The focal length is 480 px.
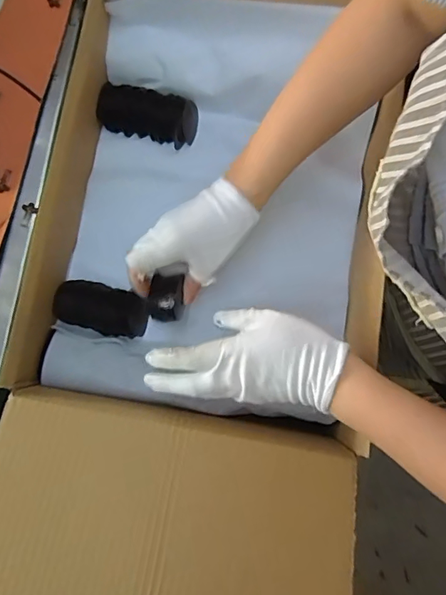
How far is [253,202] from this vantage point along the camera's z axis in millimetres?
431

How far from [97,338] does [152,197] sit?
0.166 m

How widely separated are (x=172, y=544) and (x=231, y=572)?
50mm

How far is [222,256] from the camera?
440mm

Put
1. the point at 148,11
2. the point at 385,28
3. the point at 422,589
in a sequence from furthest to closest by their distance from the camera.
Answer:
the point at 422,589
the point at 148,11
the point at 385,28

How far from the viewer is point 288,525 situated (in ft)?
1.301

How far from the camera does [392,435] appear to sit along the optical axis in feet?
1.204

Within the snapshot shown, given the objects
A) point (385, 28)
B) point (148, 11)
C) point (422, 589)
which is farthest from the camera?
point (422, 589)

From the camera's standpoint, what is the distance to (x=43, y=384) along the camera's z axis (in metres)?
0.462

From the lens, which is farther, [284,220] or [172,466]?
[284,220]

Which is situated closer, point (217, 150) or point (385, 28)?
point (385, 28)

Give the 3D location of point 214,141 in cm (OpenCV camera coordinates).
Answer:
(-1.0, -18.2, 53.0)

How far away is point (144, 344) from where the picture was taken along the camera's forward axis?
0.500m

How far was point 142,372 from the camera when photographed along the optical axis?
474 millimetres

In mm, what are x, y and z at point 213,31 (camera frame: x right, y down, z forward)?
(-11, -282, 477)

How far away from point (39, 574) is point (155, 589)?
0.086 metres

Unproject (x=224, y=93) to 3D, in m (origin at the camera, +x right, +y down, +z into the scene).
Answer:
(0.001, -0.232, 0.517)

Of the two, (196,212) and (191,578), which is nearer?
(191,578)

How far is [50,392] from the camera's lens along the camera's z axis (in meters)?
0.435

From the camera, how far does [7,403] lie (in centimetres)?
40.2

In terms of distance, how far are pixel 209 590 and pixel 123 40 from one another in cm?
51.8

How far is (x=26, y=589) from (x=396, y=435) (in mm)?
293

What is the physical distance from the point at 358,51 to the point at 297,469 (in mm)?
347
